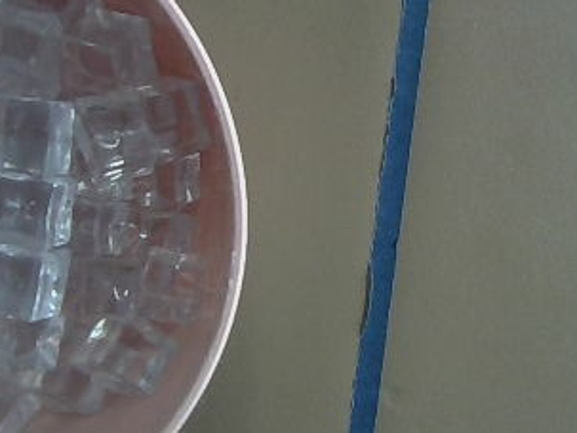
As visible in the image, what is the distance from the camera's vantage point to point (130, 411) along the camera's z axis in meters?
0.296

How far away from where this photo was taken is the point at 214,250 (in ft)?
0.944

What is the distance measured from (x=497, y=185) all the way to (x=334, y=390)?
10.2 centimetres

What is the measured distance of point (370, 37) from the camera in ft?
1.083

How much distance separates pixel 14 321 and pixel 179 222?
6.3 centimetres

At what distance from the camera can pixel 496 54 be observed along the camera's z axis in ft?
1.074

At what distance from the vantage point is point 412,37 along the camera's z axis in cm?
32.9

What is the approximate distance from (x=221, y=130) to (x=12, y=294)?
0.318 ft

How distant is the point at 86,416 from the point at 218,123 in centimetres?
11.3

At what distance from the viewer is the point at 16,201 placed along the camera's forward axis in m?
0.292

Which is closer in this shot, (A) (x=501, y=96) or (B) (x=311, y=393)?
(A) (x=501, y=96)

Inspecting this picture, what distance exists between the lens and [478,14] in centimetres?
32.6

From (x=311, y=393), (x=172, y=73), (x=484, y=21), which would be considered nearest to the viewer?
(x=172, y=73)

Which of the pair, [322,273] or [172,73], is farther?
[322,273]

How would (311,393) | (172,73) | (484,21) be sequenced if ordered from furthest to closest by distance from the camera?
(311,393) → (484,21) → (172,73)

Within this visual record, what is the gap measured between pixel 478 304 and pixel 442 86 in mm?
86

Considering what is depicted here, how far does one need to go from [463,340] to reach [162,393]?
12.2 centimetres

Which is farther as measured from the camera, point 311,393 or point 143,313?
point 311,393

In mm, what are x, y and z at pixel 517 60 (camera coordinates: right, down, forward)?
(87, -60, 327)

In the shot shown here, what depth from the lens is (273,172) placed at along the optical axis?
13.39 inches

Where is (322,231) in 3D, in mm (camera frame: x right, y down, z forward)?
(13, 6, 342)

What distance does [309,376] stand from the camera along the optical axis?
350 millimetres

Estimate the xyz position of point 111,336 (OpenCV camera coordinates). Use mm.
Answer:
(-58, 39, 304)
